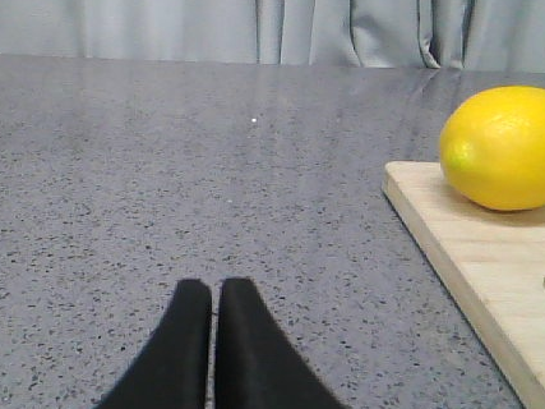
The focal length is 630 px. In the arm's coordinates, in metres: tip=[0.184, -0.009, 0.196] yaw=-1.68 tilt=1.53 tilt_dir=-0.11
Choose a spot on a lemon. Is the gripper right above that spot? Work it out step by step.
Lemon: at (517, 141)
Spot straight below the gripper: below the picture
Gap right in the picture ≈ 0.148 m
Gap up in the picture ≈ 0.188 m
Picture right, in the arm's axes = (cos(yaw), sin(yaw)) = (cos(-1.68), sin(-1.68)) = (-0.109, -0.994)
Picture up, in the arm's axes = (-sin(yaw), cos(yaw)) = (0.994, -0.109)
Move = gap right × picture right + gap up × picture up = 0.148 × (-0.109, -0.994) + 0.188 × (0.994, -0.109) = (0.171, -0.168) m
Goal = tip + move = (0.184, -0.009) + (0.171, -0.168) = (0.355, -0.177) m
Length of the move = √(0.171² + (-0.168)²) = 0.240 m
Lined up (within 0.02 m)? 0.240 ≥ 0.02, so no
